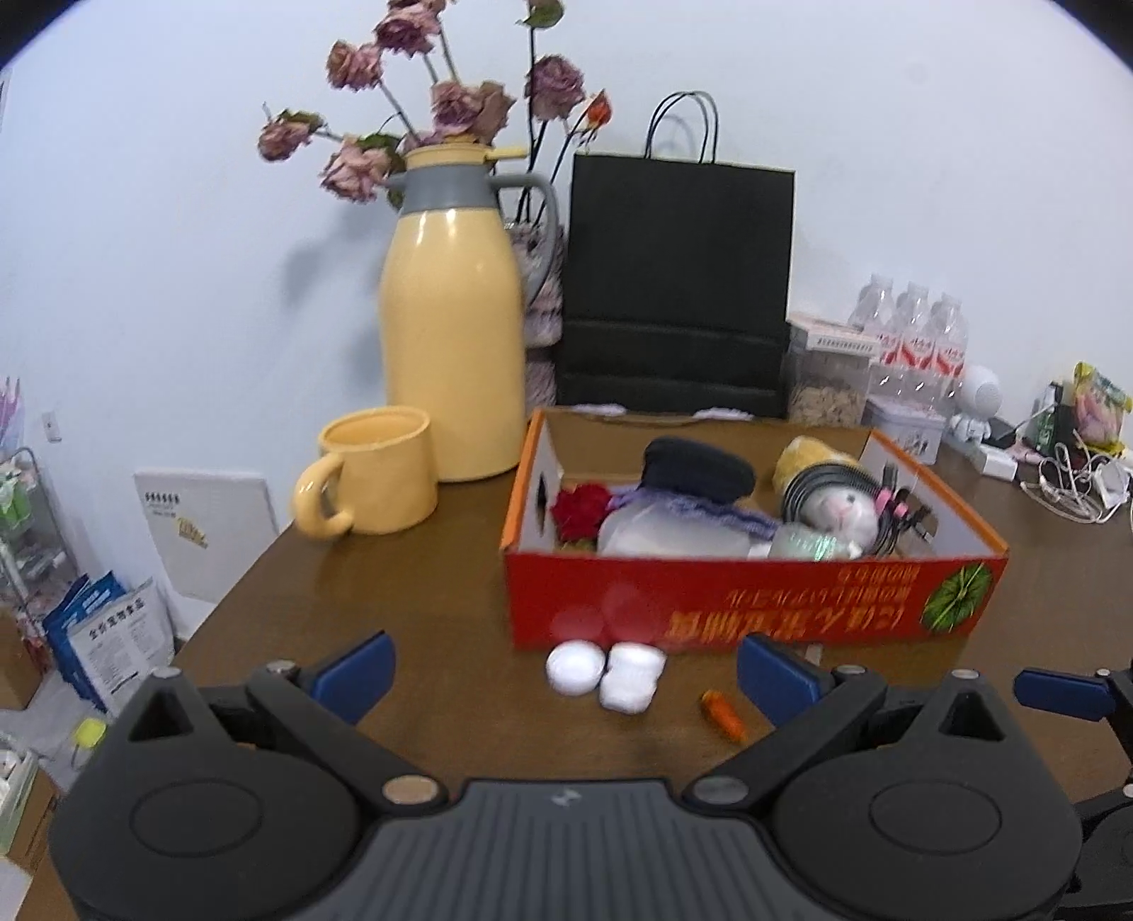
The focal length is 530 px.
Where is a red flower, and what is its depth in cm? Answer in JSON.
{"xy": [581, 507], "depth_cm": 38.4}
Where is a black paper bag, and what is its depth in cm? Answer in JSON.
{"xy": [675, 283], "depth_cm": 53.3}
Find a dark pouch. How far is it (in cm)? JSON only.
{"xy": [698, 465], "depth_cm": 30.8}
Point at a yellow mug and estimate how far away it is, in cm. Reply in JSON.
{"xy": [369, 482], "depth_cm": 38.0}
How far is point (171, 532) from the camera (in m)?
0.933
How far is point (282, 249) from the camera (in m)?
0.647
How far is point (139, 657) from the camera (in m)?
0.957
